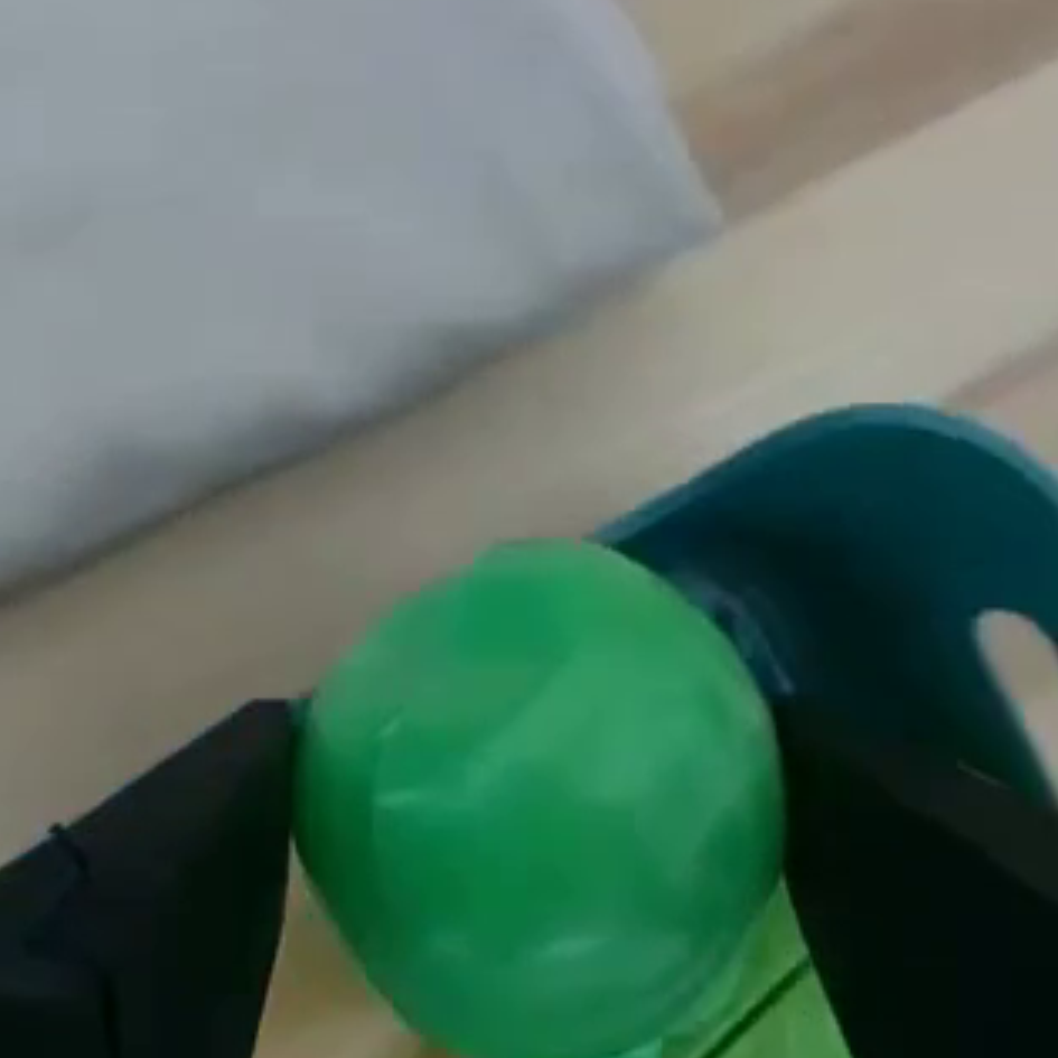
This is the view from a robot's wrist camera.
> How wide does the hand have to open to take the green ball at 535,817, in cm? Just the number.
3.9
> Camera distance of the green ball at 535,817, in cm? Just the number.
7.7
